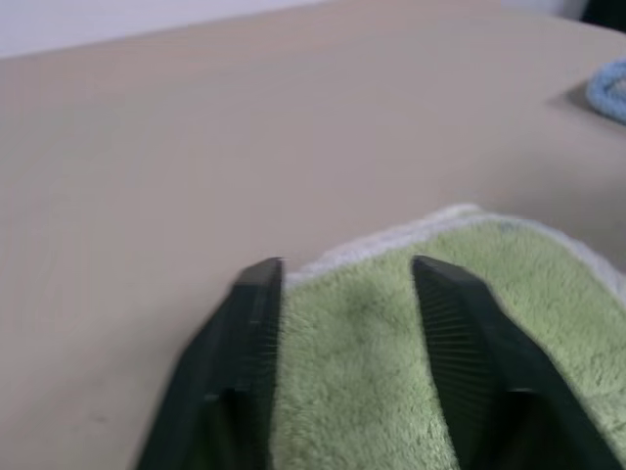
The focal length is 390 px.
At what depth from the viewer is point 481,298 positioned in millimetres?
75

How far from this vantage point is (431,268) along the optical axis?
0.090 metres

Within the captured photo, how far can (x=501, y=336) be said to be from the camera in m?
0.067

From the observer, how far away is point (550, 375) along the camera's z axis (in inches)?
2.54

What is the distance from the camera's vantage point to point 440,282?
8.4cm

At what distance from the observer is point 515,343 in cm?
6.7

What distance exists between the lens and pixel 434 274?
0.088 m

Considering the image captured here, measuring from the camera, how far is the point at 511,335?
6.8cm

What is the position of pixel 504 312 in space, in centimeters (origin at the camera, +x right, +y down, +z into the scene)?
(3.6, 1.4, 7.2)

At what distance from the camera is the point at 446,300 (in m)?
0.081
